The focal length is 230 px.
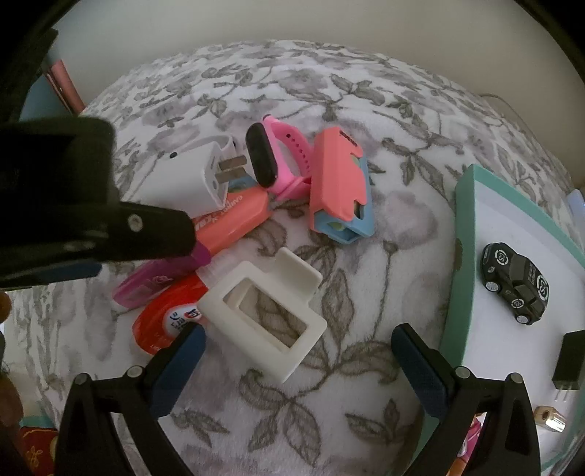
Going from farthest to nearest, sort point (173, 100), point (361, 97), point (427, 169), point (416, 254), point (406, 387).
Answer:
1. point (173, 100)
2. point (361, 97)
3. point (427, 169)
4. point (416, 254)
5. point (406, 387)

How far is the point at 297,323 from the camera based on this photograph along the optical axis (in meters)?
0.115

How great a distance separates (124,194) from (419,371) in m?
0.248

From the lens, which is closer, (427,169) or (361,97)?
(427,169)

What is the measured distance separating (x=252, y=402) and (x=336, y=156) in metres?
0.140

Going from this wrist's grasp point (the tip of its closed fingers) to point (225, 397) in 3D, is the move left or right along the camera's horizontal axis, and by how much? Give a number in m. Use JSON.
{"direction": "left", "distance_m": 0.040}

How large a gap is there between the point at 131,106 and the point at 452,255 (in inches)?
18.62

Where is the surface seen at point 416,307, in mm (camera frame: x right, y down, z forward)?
(69, 28, 114)

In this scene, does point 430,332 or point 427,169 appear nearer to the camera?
point 430,332

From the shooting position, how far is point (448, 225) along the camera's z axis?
0.130 metres

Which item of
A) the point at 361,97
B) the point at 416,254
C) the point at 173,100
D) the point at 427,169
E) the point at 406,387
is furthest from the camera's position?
the point at 173,100

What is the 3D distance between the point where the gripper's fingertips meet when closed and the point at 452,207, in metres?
0.137

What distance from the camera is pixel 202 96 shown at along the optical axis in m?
0.205

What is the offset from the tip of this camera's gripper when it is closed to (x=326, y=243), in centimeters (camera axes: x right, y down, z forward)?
(1.6, -4.5, 0.1)

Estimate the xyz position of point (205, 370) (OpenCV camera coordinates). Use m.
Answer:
(-0.051, 0.063, 0.108)

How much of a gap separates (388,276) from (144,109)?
36.8 centimetres

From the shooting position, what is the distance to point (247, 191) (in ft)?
0.397

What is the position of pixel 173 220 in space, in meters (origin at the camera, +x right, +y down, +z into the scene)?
(-0.046, -0.014, 0.076)

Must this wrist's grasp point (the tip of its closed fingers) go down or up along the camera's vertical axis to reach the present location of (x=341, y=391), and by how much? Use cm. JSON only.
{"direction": "down", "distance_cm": 3.3}

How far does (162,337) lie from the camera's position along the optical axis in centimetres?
9.8

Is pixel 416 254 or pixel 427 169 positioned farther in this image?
pixel 427 169

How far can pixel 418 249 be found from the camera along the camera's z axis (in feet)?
0.412

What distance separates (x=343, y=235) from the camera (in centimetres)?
11.9

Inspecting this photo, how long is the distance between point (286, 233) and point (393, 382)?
10.6 cm

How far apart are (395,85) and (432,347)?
0.926 ft

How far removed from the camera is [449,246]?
0.410 ft

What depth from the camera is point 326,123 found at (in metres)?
0.166
